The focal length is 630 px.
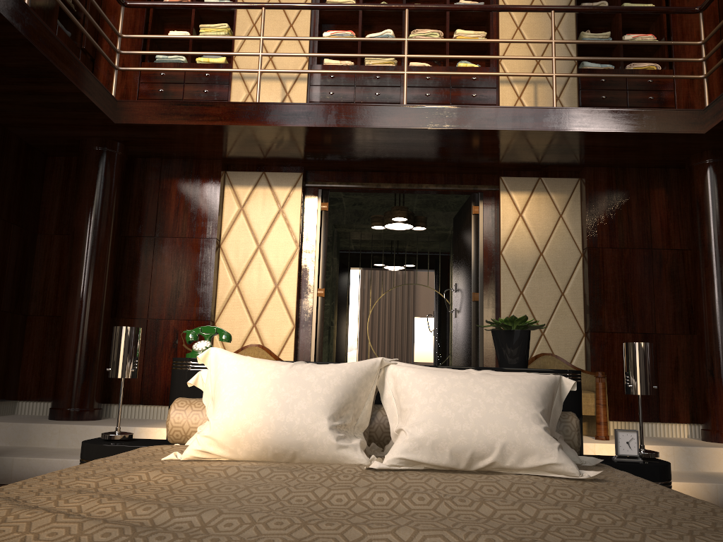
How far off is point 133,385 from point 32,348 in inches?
31.5

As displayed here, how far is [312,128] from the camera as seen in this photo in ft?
13.4

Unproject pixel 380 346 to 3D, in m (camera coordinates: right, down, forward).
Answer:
(0.20, 0.77, 6.44)

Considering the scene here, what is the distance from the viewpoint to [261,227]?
471cm

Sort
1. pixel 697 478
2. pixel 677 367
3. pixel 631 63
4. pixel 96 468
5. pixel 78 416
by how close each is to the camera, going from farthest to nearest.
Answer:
pixel 631 63 → pixel 677 367 → pixel 78 416 → pixel 697 478 → pixel 96 468

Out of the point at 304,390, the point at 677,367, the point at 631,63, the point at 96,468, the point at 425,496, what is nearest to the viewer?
the point at 425,496

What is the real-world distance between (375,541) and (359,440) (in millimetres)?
778

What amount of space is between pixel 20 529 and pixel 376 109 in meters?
3.55

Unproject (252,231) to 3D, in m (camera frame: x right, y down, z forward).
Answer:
(-0.82, -0.30, 4.72)

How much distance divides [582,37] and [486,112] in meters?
1.68

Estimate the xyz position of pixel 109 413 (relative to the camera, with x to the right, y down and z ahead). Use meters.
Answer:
(-1.79, 1.02, 4.45)

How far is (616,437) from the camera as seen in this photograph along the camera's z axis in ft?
6.70

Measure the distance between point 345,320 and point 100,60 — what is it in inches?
129

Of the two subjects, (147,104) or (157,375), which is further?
(157,375)

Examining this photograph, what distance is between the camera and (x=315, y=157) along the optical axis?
4.62 metres

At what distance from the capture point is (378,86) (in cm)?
495

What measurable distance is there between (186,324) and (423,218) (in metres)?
2.31

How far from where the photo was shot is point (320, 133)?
4150 mm

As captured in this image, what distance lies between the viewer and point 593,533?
37.4 inches

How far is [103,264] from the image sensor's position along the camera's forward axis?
428 cm

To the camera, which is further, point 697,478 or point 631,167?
point 631,167

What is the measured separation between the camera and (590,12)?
4.18m

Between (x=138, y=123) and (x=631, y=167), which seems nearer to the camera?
(x=138, y=123)
